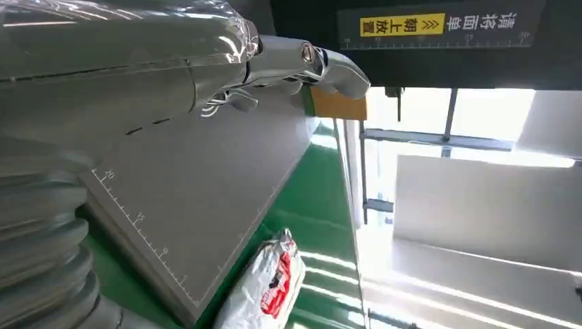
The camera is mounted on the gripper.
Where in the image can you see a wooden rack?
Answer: can't see any wooden rack
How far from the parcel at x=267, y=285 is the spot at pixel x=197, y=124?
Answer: 246 mm
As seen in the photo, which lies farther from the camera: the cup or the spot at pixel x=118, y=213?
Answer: cup not found
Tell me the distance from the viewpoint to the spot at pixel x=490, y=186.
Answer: 3045 mm
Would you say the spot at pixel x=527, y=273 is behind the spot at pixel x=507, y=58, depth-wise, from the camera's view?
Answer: yes
